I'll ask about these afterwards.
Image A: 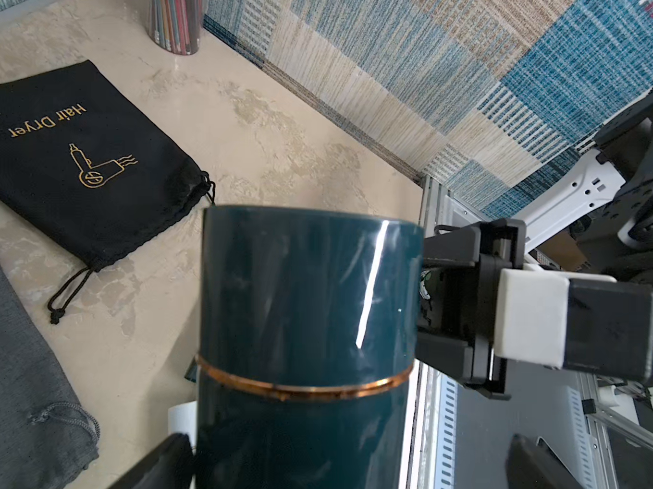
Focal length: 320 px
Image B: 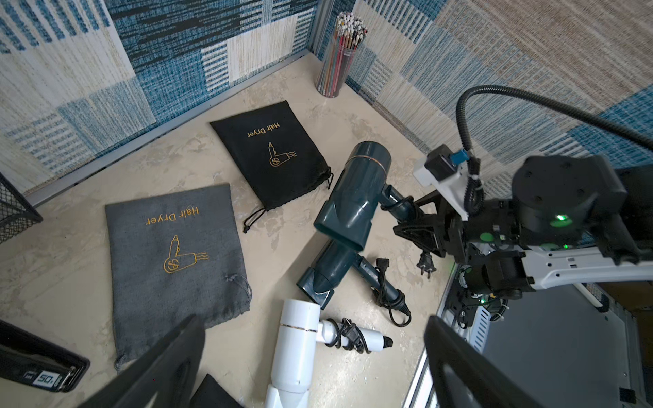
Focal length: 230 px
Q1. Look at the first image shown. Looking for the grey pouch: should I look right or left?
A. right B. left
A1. B. left

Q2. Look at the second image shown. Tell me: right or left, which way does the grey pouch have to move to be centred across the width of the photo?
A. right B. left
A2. A. right

